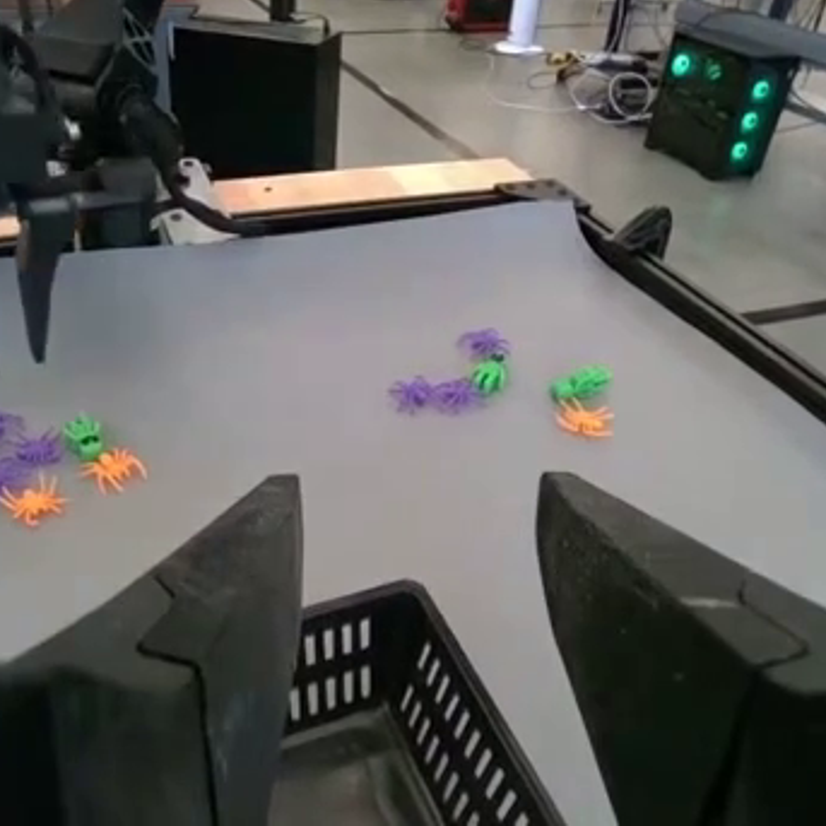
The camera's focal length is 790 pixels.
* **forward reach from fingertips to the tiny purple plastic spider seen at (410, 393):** 300 mm.
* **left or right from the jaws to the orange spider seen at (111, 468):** Left.
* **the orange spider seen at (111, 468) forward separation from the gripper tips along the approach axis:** 240 mm.
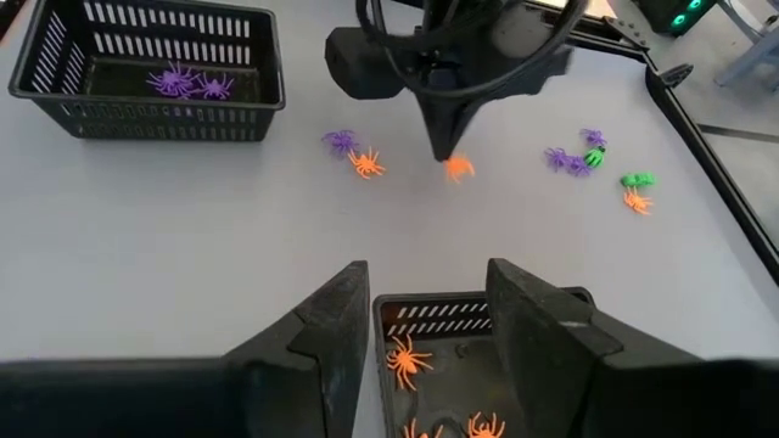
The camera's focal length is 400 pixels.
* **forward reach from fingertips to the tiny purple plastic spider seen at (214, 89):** 242 mm.
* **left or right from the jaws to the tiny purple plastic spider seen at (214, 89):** Left.
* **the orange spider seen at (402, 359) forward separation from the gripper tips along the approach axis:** 108 mm.
